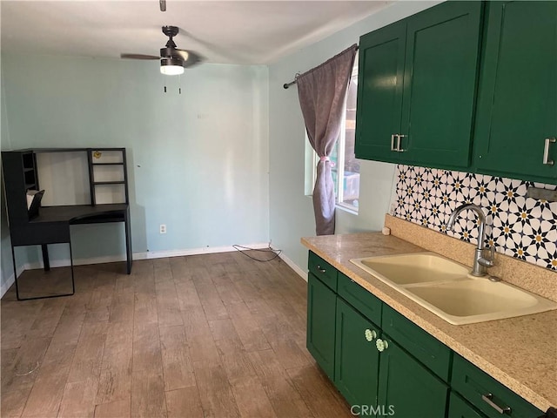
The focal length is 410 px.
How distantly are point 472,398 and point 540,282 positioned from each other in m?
0.67

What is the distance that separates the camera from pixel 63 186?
4535 millimetres

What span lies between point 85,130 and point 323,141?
2754 mm

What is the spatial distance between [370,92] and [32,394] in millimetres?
2662

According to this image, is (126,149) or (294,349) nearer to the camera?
(294,349)

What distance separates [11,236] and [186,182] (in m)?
1.94

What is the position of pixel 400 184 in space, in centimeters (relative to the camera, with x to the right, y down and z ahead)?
(80, -16, 267)

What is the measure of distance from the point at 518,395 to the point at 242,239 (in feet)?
14.4

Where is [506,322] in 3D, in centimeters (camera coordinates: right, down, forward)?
(82, 41, 147)

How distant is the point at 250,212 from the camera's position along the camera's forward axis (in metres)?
5.35

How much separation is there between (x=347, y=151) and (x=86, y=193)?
9.75ft

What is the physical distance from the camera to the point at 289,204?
4.63 meters

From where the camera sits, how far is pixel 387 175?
9.20 feet

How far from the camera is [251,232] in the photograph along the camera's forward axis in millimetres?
5398

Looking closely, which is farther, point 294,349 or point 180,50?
point 180,50

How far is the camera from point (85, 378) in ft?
8.55

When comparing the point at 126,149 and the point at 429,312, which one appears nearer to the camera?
the point at 429,312

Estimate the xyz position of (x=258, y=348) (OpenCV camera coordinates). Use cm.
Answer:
(-15, 101, 296)

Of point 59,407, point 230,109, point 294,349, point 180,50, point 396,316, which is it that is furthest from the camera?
point 230,109

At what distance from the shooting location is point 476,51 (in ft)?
5.17

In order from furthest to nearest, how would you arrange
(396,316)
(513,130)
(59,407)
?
(59,407), (396,316), (513,130)

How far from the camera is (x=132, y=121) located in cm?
466

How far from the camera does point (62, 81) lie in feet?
14.4
